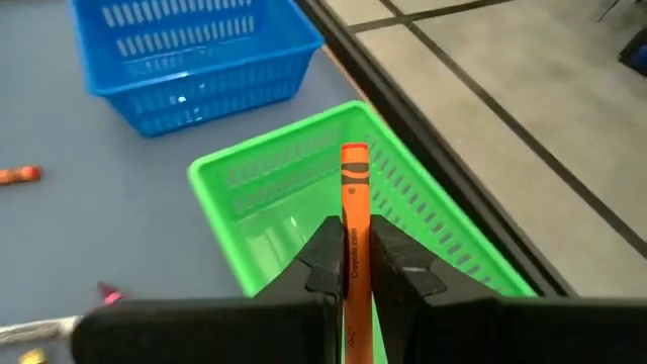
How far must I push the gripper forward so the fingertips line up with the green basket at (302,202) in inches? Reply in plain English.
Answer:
For the fingertips to be even with the green basket at (302,202), the arm must advance 4.4 inches.
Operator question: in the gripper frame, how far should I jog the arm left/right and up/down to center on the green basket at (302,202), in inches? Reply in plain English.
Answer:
The sideways and vertical offset from the gripper's axis to the green basket at (302,202) is 0.9 inches to the left and 1.5 inches down.
